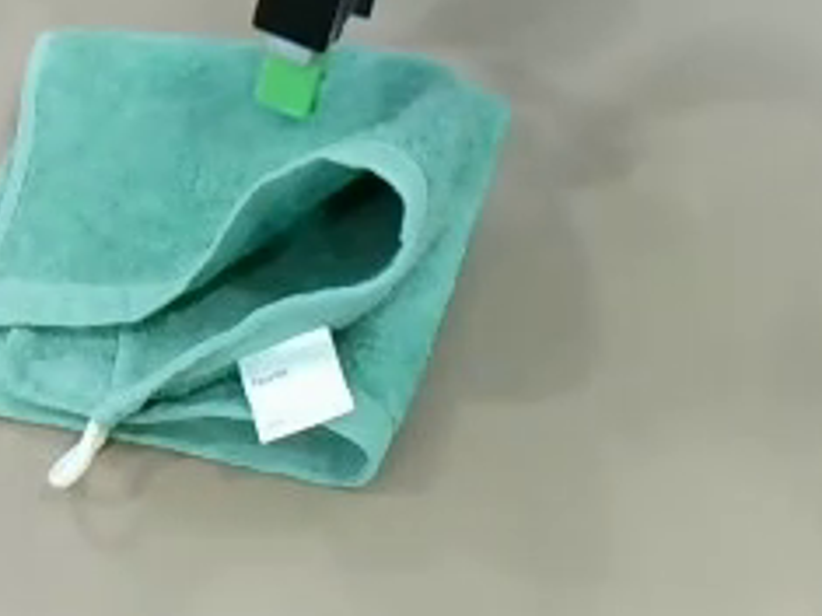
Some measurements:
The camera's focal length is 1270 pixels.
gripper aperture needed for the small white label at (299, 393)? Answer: Around 0.032 metres
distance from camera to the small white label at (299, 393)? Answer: Around 0.420 metres
